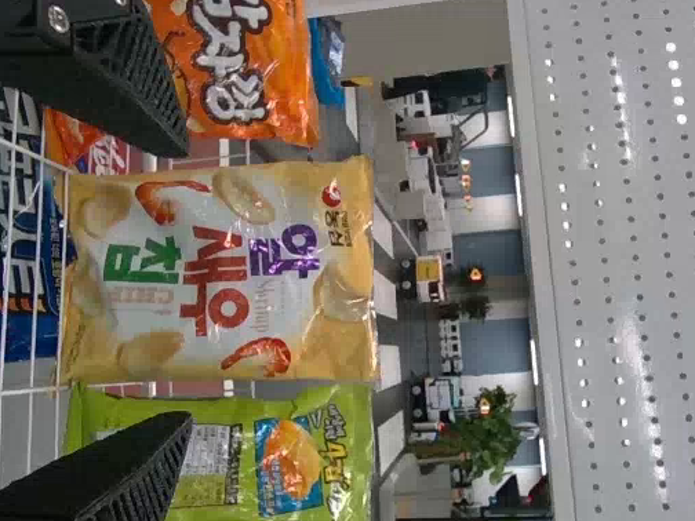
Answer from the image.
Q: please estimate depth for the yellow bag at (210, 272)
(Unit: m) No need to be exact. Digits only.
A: 0.39
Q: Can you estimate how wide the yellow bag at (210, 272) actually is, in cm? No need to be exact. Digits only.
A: 22
